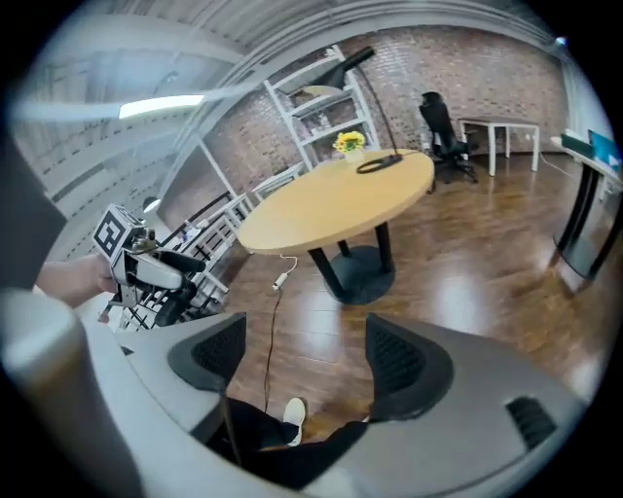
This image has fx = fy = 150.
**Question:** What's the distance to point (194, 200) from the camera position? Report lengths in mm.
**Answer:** Looks like 3836 millimetres.

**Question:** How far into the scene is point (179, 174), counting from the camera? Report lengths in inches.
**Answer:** I'd estimate 129 inches.

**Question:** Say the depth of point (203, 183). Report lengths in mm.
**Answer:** The camera is 3349 millimetres from point (203, 183).

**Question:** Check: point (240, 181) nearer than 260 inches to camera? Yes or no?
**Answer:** Yes.

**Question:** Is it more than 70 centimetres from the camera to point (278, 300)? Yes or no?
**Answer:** Yes.

